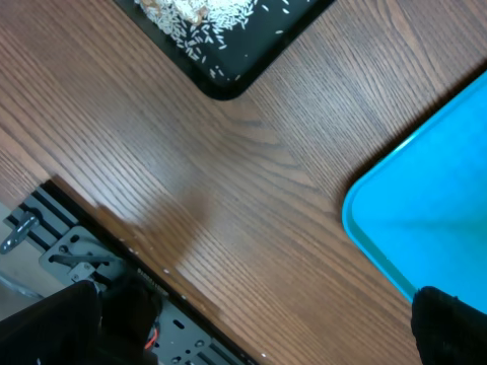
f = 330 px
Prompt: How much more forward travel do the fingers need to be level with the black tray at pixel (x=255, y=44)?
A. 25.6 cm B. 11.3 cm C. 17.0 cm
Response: A. 25.6 cm

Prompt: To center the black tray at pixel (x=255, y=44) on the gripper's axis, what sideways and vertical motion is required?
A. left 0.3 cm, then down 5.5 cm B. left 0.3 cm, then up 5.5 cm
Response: B. left 0.3 cm, then up 5.5 cm

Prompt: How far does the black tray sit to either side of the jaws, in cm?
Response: left 0.3 cm

